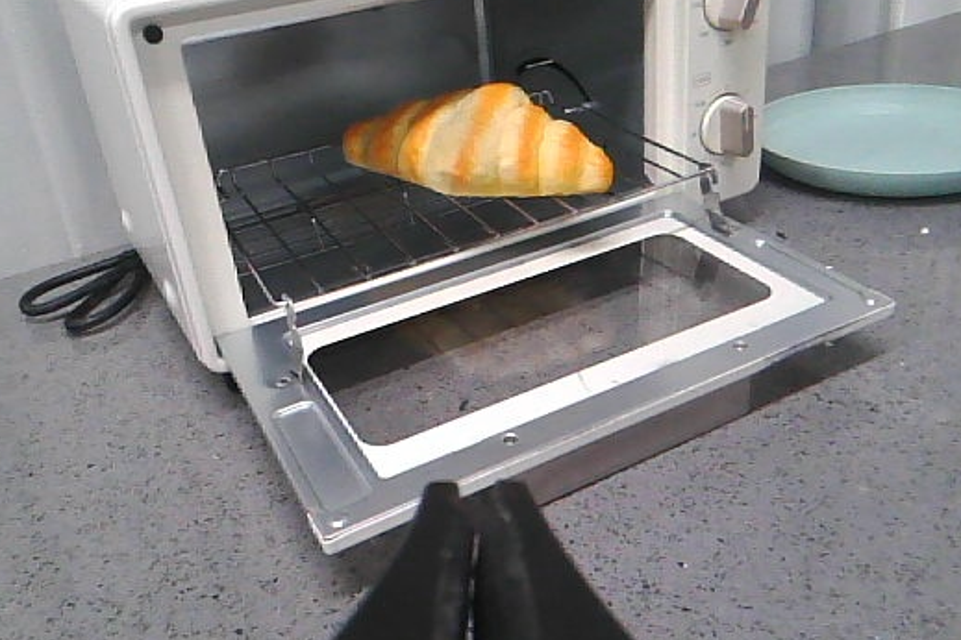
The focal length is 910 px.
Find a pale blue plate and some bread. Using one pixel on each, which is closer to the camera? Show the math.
Pale blue plate: at (850, 139), depth ≈ 70.1 cm
Bread: at (476, 141), depth ≈ 46.6 cm
Compare the depths: 46.6 < 70.1
Closer: bread
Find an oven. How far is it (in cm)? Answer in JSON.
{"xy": [413, 335], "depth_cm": 51.1}
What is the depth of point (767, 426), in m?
0.412
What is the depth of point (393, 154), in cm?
49.2
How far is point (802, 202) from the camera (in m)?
0.623
